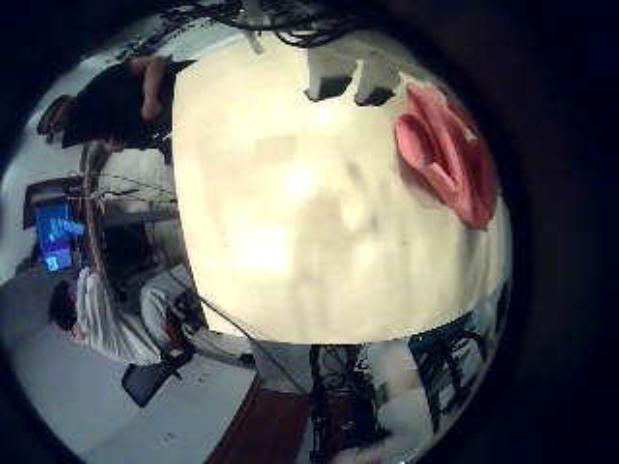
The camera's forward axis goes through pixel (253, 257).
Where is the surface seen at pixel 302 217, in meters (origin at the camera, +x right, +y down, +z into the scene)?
(0.073, -0.058, 0.202)

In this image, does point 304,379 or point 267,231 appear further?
point 304,379

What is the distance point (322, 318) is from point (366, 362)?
224 mm

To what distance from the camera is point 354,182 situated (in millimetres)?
161

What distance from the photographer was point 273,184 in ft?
0.668

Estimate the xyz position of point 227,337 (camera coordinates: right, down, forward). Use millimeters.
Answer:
(-275, 867, 1424)

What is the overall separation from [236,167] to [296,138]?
106 millimetres

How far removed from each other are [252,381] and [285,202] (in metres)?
1.659

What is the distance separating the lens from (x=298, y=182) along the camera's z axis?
19.0 cm

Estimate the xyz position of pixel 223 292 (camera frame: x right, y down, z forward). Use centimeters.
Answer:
(-6.2, 7.5, 29.5)

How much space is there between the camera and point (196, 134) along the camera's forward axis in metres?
0.223

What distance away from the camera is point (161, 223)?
140.7 cm

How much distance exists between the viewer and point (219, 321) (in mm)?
322

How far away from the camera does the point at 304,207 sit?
197 mm

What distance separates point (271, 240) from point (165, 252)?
162.7 cm

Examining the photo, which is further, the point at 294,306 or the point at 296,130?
the point at 294,306

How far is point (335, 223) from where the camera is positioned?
186 mm

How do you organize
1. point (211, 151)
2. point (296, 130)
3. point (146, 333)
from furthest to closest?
point (146, 333), point (211, 151), point (296, 130)

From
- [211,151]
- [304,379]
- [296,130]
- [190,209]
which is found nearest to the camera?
[296,130]

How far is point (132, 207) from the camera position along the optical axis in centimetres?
154.3

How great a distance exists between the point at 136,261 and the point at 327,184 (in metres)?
2.065
